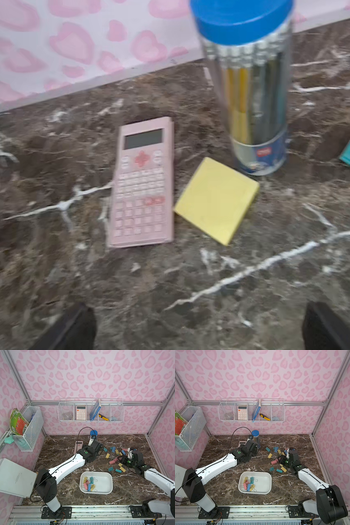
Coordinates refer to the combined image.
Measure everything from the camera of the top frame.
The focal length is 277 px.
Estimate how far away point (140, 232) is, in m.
0.32
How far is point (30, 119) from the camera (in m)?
0.49
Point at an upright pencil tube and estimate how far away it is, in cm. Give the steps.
Position in the image: (249, 84)
Edges: (205, 60), (290, 65)
Size in the image = sqrt((290 - 205)**2 + (65 - 60)**2) = 85 px
Real size ~ 6.3 cm
Distance = focal length * real size / size in the image = 277 * 6.3 / 85 = 20.5 cm
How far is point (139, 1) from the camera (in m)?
0.41
